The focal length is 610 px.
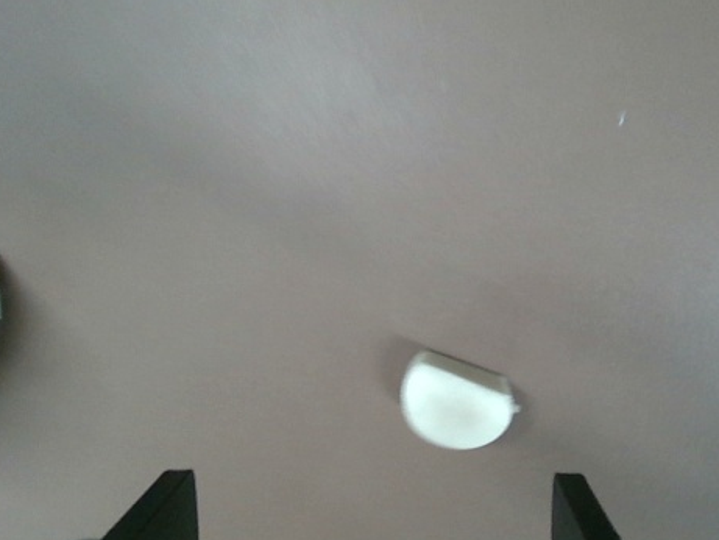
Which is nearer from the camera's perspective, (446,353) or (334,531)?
(446,353)

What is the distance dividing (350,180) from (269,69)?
81 mm

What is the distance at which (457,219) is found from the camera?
35.1 centimetres

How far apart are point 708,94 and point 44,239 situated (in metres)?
0.411

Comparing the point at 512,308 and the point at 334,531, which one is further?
the point at 334,531

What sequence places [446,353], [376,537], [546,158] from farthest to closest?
[376,537], [446,353], [546,158]

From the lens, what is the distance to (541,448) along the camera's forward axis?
0.357 metres

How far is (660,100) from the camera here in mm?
319

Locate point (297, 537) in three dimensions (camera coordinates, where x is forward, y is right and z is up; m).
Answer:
(0.398, -0.041, -0.176)

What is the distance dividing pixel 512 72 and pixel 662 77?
81 mm

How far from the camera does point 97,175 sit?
15.53 inches

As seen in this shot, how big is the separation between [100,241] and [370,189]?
17.8 cm

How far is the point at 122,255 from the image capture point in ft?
1.306

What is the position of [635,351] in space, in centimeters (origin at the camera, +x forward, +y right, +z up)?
(33.8, 16.1, -4.8)

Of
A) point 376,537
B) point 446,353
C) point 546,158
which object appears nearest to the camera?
point 546,158

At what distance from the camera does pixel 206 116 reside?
375 millimetres

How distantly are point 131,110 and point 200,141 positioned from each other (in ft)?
0.156

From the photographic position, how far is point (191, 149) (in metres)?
0.379

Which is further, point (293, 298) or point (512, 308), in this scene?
point (293, 298)

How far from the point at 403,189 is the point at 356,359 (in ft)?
0.354

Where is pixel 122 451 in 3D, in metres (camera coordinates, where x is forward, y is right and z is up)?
(0.417, -0.158, -0.122)

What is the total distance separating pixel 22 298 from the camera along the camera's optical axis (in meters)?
0.417

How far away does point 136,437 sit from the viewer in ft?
1.355
